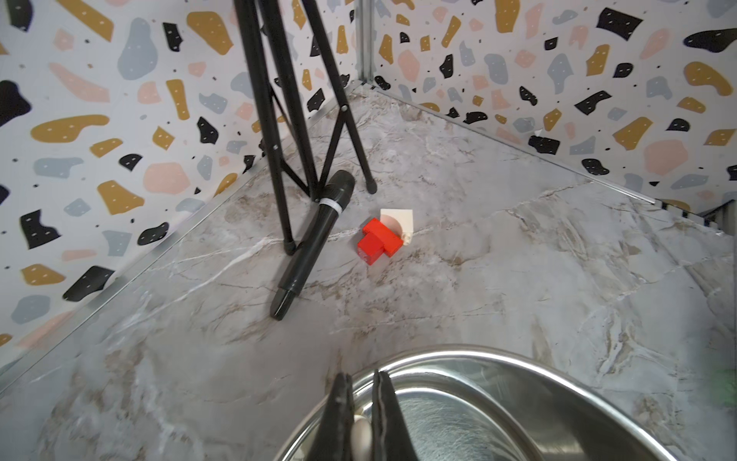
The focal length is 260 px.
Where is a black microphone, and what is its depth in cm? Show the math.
Pixel: (336, 194)
Opposite edges: (271, 315), (348, 172)
Size in the image = √((348 − 271)² + (315 − 172)²) = 162 px
True size ≈ 22.6 cm
Distance = focal length × true size ÷ size in the image = 260 × 22.6 ÷ 162 = 36.3 cm
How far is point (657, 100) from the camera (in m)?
0.398
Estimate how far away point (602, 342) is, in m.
0.324
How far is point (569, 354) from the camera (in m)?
0.318
